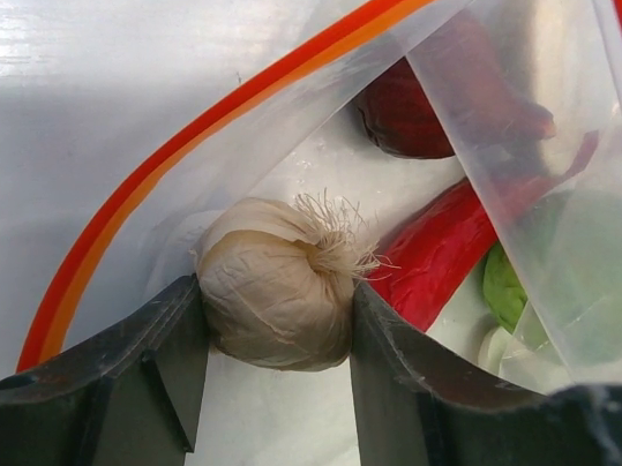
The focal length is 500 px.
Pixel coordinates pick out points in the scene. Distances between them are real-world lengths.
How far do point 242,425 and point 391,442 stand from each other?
112mm

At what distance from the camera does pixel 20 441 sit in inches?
1.89

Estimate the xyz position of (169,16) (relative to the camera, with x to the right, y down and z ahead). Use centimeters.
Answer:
(-3.9, -6.0, 13.6)

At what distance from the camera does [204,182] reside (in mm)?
151

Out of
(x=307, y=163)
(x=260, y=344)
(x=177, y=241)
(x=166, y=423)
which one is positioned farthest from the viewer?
(x=307, y=163)

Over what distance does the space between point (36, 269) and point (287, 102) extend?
0.090 m

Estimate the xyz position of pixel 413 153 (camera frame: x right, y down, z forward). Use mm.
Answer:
(36, -28, 178)

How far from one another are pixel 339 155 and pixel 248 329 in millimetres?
78

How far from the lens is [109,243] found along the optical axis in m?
0.138

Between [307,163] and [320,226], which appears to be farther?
[307,163]

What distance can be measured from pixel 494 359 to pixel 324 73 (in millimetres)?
168

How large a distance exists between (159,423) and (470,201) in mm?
155

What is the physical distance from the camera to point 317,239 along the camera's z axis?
133 mm

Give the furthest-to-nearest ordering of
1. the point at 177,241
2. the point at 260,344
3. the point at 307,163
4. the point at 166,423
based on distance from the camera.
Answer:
the point at 307,163 > the point at 177,241 > the point at 260,344 > the point at 166,423

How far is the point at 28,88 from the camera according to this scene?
0.393ft

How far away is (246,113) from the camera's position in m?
0.155

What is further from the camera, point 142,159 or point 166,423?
point 142,159

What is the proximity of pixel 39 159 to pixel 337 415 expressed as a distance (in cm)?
14.6

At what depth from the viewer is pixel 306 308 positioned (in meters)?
0.126

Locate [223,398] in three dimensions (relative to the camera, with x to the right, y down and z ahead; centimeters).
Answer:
(-3.0, 5.7, 17.0)

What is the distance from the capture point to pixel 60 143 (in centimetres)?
12.6

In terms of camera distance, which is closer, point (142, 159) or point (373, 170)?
point (142, 159)

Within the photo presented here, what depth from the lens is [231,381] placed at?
17.0 cm
